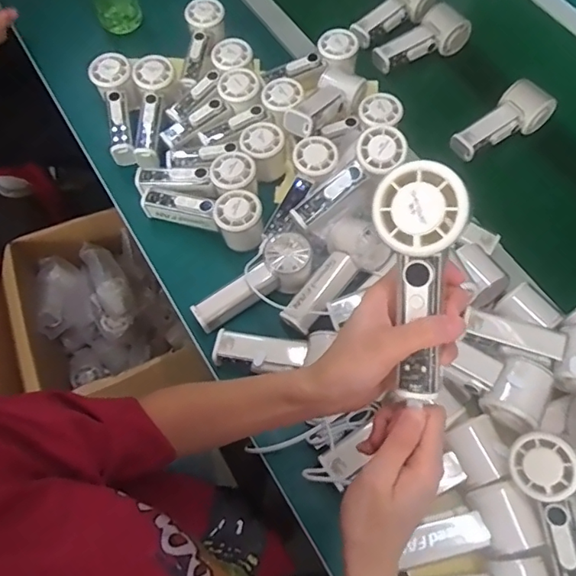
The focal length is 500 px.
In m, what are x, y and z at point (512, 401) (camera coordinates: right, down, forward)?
(0.217, 0.109, 0.487)

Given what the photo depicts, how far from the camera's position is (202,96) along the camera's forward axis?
0.699 metres

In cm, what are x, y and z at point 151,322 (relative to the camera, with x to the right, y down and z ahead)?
(-30.2, 7.7, 111.6)

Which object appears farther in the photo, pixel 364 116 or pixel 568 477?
pixel 364 116

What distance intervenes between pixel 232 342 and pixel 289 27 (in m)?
0.867

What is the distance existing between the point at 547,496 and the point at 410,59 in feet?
2.109

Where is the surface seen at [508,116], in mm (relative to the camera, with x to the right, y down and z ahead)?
(310, -241, 710)

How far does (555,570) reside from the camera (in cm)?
44.0

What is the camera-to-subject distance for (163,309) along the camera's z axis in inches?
44.05

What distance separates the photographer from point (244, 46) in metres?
0.715

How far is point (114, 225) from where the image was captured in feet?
3.444

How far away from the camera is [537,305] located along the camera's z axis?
1.834 ft

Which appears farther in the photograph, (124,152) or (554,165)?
(554,165)

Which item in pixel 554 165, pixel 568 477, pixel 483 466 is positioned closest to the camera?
pixel 568 477

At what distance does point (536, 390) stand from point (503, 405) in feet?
0.114

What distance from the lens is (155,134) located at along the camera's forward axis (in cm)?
67.8

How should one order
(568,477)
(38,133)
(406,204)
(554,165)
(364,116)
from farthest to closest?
1. (38,133)
2. (554,165)
3. (364,116)
4. (568,477)
5. (406,204)

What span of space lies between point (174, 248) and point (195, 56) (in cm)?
28.4

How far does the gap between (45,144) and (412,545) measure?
0.976 m

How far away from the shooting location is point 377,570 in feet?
1.089

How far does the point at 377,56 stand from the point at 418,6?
0.442 feet

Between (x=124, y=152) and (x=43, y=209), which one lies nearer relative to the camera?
(x=124, y=152)

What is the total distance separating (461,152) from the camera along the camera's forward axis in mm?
707
